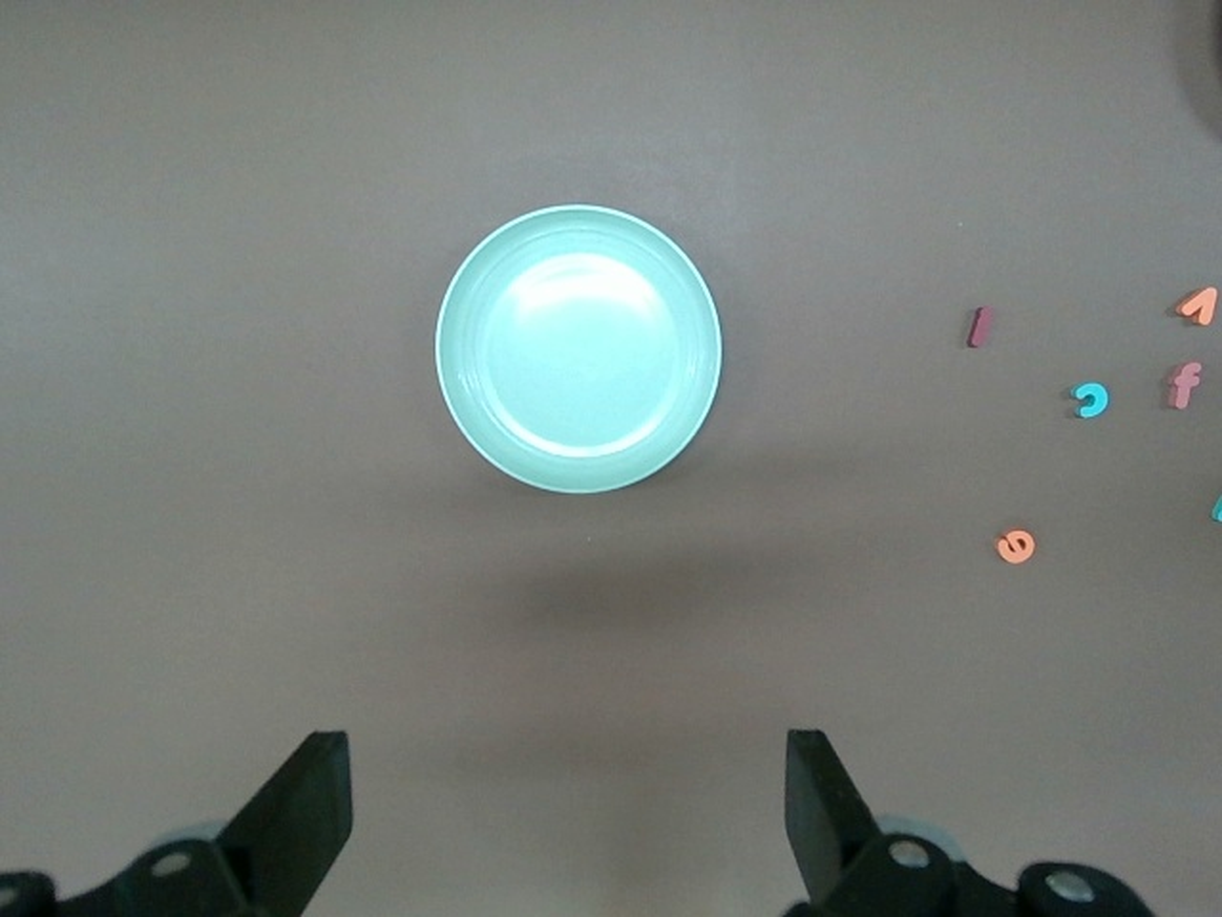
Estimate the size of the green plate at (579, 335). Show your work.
Real span ≈ 19.7 cm
Opposite edges: (478, 449), (679, 248)
Span in pixels = √((679 - 478)² + (449 - 248)²) = 284 px
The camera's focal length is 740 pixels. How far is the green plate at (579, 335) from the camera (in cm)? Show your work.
Depth = focal length · real span / span in pixels = 740 · 19.7 / 284 = 51.3 cm
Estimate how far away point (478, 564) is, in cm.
56.6
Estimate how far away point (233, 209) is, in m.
0.520
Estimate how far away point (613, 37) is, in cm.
49.5
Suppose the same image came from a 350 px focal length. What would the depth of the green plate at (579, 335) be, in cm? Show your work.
Depth = focal length · real span / span in pixels = 350 · 19.7 / 284 = 24.3 cm
